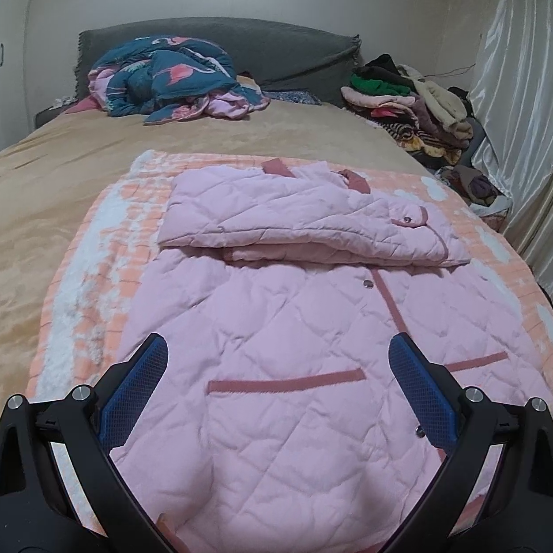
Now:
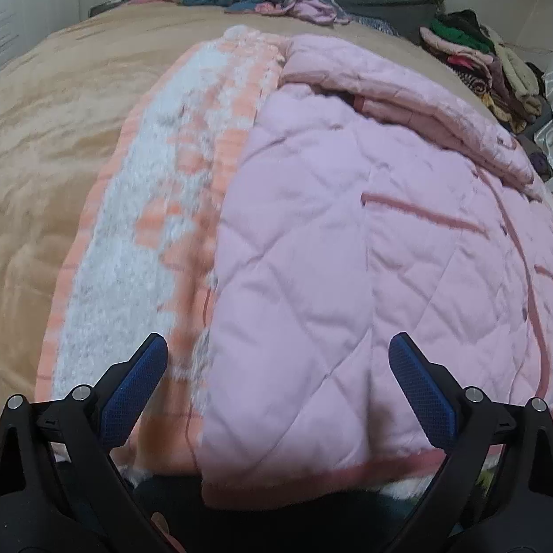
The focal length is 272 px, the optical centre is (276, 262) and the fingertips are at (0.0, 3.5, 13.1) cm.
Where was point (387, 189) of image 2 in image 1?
[235, 369]
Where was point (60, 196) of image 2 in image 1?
[9, 386]
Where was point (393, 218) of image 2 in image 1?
[232, 404]
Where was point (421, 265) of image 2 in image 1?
[258, 443]
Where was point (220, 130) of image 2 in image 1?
[110, 317]
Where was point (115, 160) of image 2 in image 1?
[39, 357]
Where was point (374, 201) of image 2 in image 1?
[216, 391]
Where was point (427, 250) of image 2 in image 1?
[263, 430]
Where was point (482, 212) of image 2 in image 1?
[360, 345]
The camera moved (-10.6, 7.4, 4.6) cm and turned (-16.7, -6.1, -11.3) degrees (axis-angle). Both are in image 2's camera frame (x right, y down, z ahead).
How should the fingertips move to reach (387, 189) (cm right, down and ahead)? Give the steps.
Same point in image 1: (235, 369)
Lens distortion: too large to triangulate
Estimated depth: about 18.3 cm
Right of the camera: about 8.2 cm
Down from the camera: about -5.4 cm
From the fingertips = (right, down, depth) - fingertips = (8.2, -5.4, 18.3) - (0.0, 3.5, 13.1) = (8.2, -8.9, 5.2) cm
Between the fingers? no
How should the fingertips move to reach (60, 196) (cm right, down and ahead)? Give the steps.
Same point in image 1: (9, 386)
Lens distortion: too large to triangulate
Estimated depth: about 16.7 cm
Right of the camera: about -18.0 cm
Down from the camera: about -5.5 cm
From the fingertips = (right, down, depth) - fingertips = (-18.0, -5.5, 16.7) - (0.0, 3.5, 13.1) = (-18.0, -9.0, 3.6) cm
Between the fingers? no
